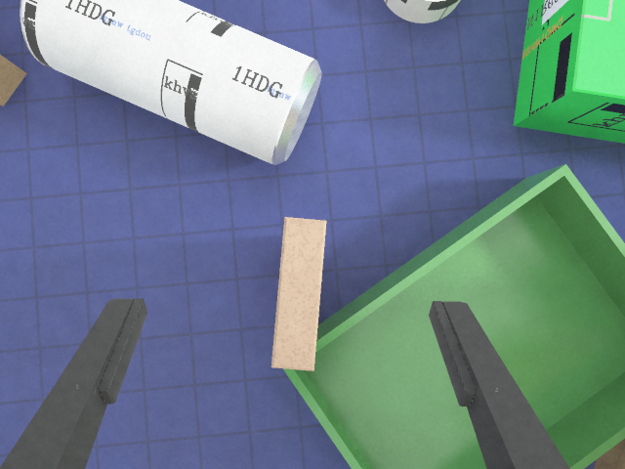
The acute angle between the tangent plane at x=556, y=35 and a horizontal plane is 90 degrees.
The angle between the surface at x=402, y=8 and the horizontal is 89 degrees.
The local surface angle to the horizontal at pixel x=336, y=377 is 0 degrees.
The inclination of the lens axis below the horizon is 85 degrees.
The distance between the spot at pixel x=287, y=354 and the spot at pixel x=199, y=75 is 12.4 cm.
